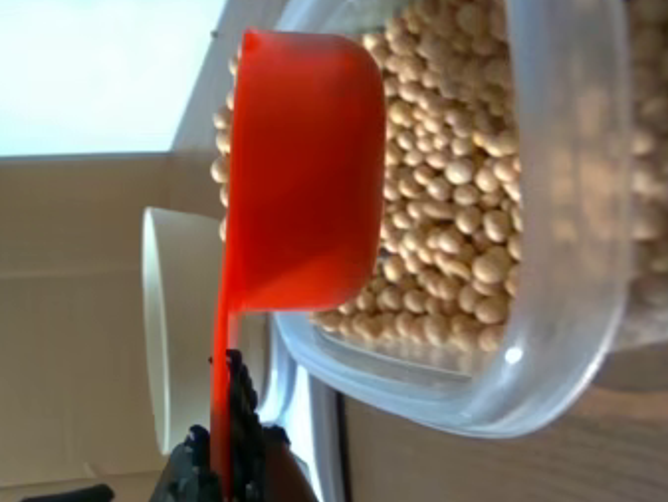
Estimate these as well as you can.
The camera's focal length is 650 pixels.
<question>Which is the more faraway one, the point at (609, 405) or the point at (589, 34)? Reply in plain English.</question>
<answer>In this photo, of the point at (609, 405) and the point at (589, 34), the more distant one is the point at (609, 405).</answer>
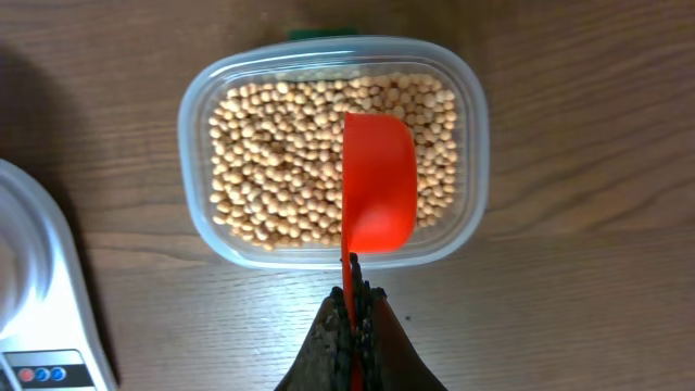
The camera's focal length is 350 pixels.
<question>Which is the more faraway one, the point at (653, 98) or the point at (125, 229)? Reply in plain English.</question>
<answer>In this photo, of the point at (653, 98) and the point at (125, 229), the more distant one is the point at (125, 229).</answer>
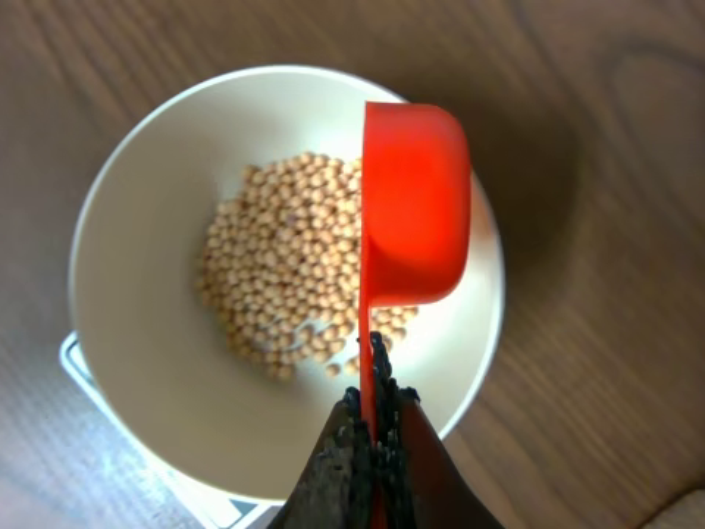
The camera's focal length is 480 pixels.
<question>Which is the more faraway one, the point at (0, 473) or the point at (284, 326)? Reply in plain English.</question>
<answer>In this photo, of the point at (0, 473) and the point at (284, 326), the more distant one is the point at (0, 473).</answer>
